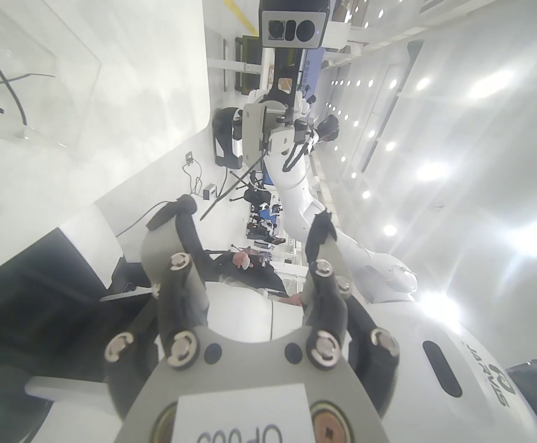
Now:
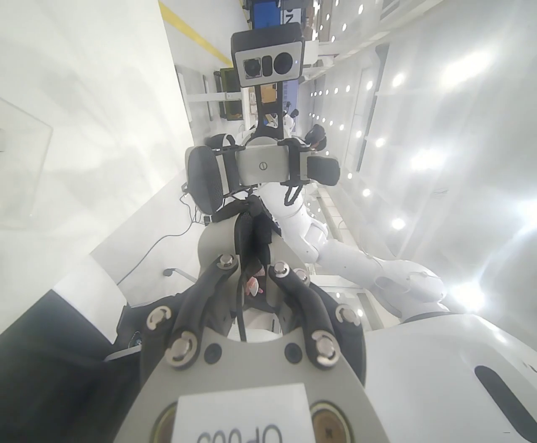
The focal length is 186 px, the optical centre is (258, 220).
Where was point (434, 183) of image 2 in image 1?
[433, 195]
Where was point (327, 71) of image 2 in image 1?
[353, 59]
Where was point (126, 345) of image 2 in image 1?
[119, 292]
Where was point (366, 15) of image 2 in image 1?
[406, 5]
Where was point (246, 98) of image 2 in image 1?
[265, 73]
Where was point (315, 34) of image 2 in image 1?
[349, 16]
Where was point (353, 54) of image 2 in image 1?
[383, 46]
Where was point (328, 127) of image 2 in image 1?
[342, 121]
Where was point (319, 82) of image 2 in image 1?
[342, 70]
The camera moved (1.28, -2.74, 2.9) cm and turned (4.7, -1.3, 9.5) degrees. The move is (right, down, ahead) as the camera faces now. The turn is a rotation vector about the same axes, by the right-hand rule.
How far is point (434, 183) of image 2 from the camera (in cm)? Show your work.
Same point in image 1: (433, 195)
Lens distortion: small
Corrected for the turn = (433, 195) rotated by (-4.7, 1.3, -9.5) degrees = (433, 181)
Disparity in y = 181 - 183 = -2 px, too small to triangulate
Estimated depth ≈ 396.1 cm
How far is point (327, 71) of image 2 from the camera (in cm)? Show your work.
Same point in image 1: (353, 59)
Lens distortion: small
Corrected for the turn = (353, 59) rotated by (-4.7, 1.3, -9.5) degrees = (327, 70)
Disparity in y = 70 - 71 = -1 px, too small to triangulate
Estimated depth ≈ 565.3 cm
